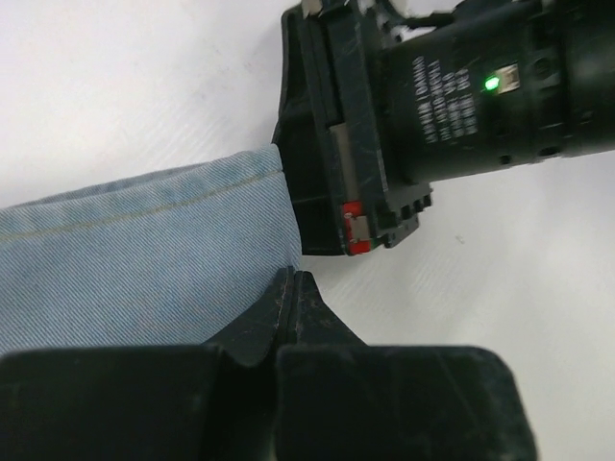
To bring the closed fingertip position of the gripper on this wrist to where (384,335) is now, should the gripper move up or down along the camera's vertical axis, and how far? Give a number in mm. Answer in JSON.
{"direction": "down", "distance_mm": 44}

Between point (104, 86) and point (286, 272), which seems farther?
point (104, 86)

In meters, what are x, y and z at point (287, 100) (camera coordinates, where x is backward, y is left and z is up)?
(-0.158, 0.009, 0.057)

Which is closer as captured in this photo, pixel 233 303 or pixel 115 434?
pixel 115 434

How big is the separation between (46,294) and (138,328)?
3.8 centimetres

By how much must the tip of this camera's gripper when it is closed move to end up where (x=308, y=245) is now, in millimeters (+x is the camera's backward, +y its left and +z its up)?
(-18, -5, 12)

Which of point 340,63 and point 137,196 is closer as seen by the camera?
point 340,63

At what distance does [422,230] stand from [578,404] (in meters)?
0.16

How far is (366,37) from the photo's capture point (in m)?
0.13

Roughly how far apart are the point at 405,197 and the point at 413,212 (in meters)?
0.01

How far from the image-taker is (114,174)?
204 millimetres

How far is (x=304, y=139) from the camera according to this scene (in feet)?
0.54

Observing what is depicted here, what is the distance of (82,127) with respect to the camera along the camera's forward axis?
204 mm

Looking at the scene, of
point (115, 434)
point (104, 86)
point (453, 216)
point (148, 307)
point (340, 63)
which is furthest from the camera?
point (453, 216)

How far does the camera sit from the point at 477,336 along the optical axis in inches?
9.41

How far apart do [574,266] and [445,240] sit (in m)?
0.10

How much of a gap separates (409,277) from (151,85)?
0.19 meters

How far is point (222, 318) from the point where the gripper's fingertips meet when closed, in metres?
0.04

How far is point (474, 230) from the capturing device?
9.76 inches

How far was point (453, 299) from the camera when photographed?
0.783 feet

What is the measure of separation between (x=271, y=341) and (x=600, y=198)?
11.83 inches

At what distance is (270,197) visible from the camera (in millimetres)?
163

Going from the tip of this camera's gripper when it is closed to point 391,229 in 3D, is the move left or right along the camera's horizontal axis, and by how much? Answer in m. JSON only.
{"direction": "right", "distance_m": 0.036}

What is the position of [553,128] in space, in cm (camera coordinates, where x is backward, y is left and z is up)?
(-11.4, -7.5, 3.3)

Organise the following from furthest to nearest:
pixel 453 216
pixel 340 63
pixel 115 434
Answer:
1. pixel 453 216
2. pixel 340 63
3. pixel 115 434

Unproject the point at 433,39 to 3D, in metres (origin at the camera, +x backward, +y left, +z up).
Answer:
(-0.124, -0.041, 0.065)

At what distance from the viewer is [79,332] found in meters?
0.15
